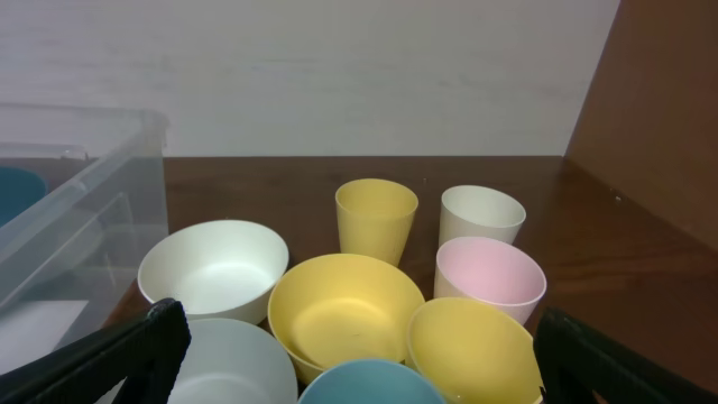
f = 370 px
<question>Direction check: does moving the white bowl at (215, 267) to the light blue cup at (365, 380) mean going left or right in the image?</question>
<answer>right</answer>
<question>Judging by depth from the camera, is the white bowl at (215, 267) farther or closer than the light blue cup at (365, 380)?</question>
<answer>farther</answer>
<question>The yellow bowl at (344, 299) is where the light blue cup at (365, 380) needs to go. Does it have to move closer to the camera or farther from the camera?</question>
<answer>farther</answer>
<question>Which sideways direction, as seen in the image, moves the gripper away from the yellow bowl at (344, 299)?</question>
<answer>right</answer>
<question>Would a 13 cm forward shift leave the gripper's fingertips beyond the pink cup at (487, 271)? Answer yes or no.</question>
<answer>No.</answer>
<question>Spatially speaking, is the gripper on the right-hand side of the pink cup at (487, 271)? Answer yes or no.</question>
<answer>No.</answer>
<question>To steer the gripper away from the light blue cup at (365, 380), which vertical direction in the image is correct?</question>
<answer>up</answer>
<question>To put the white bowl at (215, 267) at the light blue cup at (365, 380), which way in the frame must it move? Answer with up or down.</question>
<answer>down</answer>
